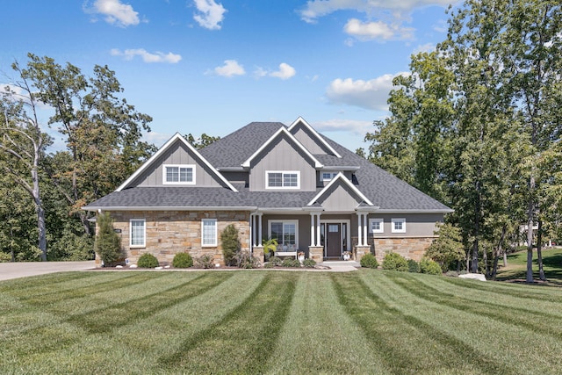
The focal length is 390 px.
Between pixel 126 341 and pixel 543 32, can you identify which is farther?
pixel 543 32

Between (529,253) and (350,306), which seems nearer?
(350,306)

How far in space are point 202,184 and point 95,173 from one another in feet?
49.4

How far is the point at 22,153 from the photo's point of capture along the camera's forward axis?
1366 inches

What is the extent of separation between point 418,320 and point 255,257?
41.1 feet

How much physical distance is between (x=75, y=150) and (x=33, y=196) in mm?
5023

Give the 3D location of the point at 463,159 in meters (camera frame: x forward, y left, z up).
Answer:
(27.36, -12.70, 1.96)

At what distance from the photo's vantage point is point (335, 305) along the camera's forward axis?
11.7m

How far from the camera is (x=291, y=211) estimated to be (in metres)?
23.9

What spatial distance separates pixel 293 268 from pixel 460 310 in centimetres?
1096

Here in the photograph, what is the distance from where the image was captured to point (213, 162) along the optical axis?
26141mm

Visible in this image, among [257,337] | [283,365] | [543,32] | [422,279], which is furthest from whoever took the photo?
[543,32]

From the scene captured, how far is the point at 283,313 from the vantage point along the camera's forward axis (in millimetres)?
10430

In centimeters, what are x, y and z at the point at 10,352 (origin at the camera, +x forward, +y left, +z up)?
(689, 476, -290)

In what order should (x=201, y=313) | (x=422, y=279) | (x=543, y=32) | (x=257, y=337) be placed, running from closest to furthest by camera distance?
(x=257, y=337), (x=201, y=313), (x=422, y=279), (x=543, y=32)

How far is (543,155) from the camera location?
20.3 metres

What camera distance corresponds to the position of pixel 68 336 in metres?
7.86

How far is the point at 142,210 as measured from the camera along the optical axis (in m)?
21.1

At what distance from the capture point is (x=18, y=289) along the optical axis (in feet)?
44.9

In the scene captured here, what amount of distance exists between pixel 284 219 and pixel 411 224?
8.34m

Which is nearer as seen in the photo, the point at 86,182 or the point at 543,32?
the point at 543,32

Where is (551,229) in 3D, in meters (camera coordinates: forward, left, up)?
(25.94, -17.84, -2.79)

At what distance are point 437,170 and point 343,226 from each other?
34.7 feet
